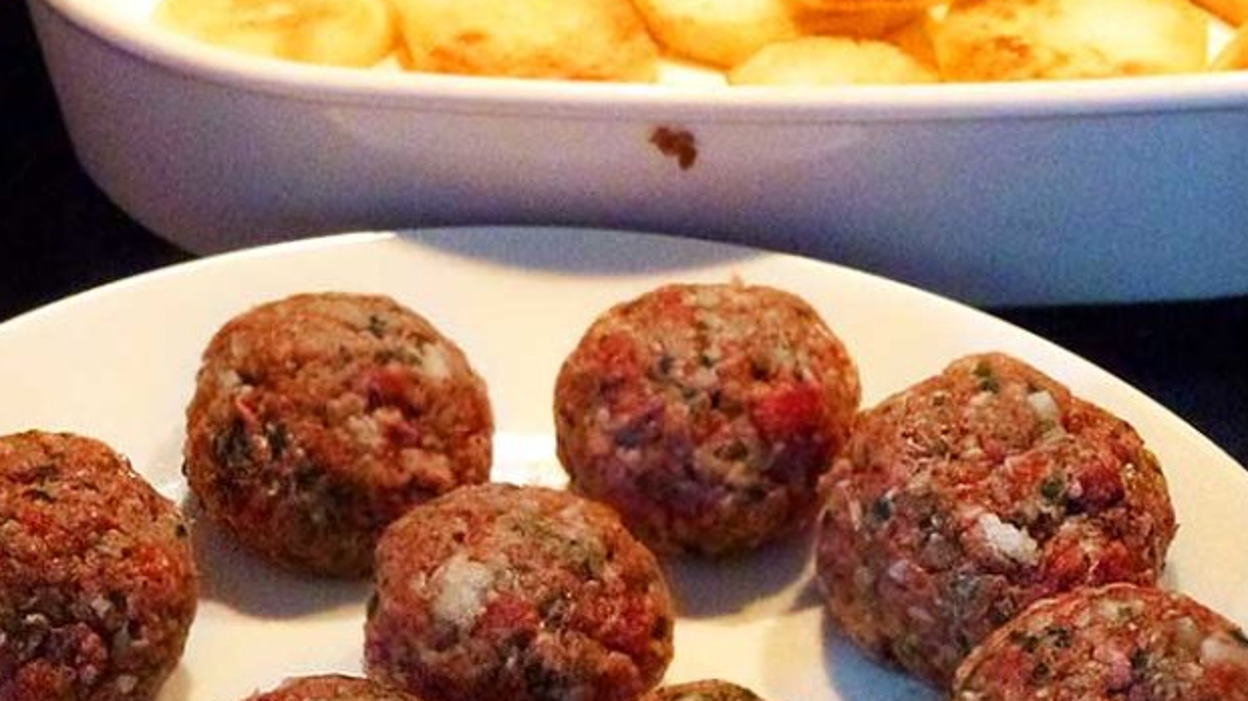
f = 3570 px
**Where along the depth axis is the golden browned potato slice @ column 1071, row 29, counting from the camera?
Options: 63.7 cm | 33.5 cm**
63.7 cm

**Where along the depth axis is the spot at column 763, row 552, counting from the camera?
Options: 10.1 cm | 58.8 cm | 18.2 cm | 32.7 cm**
58.8 cm

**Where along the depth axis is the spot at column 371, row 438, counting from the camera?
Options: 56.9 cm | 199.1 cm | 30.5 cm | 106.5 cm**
56.9 cm

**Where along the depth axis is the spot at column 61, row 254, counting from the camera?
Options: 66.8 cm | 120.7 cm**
66.8 cm

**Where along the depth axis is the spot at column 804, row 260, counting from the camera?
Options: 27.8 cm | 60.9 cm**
60.9 cm

